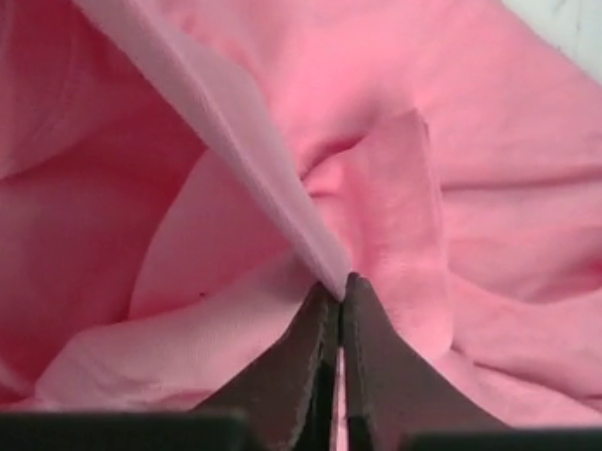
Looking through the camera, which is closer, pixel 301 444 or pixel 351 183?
pixel 301 444

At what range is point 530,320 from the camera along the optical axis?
0.345m

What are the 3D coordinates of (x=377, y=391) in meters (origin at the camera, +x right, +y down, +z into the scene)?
(0.010, 0.021, 0.085)

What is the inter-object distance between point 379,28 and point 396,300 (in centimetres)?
10.5

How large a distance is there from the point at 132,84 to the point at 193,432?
7.78 inches

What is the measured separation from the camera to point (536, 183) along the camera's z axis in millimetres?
317

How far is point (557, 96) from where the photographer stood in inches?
12.38

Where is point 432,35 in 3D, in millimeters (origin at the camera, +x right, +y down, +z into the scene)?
(54, -78, 274)

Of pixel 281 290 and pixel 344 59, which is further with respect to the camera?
pixel 344 59

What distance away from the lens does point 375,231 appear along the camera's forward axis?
247 mm

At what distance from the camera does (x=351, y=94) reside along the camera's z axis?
10.28 inches

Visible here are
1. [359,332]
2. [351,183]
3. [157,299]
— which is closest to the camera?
[359,332]

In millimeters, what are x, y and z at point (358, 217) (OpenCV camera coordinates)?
(21, -3, 251)

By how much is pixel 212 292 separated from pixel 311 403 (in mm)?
139

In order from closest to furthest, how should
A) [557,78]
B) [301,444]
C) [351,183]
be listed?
[301,444] → [351,183] → [557,78]

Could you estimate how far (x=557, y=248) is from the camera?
342mm

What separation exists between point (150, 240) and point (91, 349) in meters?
0.041

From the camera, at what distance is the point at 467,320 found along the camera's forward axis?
0.323 metres

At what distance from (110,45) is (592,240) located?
260 millimetres

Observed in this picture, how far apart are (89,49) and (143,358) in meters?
0.094

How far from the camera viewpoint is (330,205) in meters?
0.253

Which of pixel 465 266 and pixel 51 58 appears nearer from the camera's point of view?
pixel 51 58

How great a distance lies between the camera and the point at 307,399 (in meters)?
0.083
